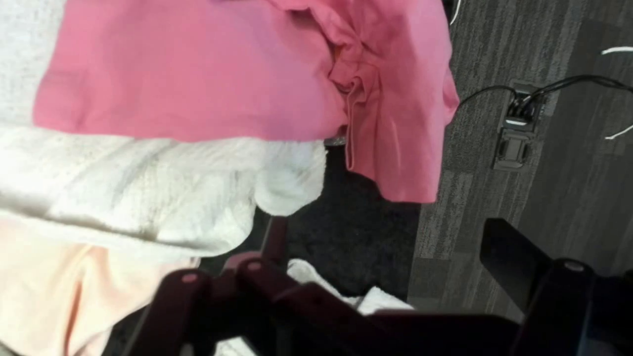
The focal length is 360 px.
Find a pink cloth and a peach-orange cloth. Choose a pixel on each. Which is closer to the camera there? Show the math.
Pink cloth: at (192, 69), depth ≈ 19.0 cm
Peach-orange cloth: at (75, 285), depth ≈ 25.4 cm
Compare the depths: 19.0 < 25.4
Closer: pink cloth
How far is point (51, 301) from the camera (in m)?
0.25
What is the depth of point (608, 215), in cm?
159.6
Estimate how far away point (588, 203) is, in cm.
156.0
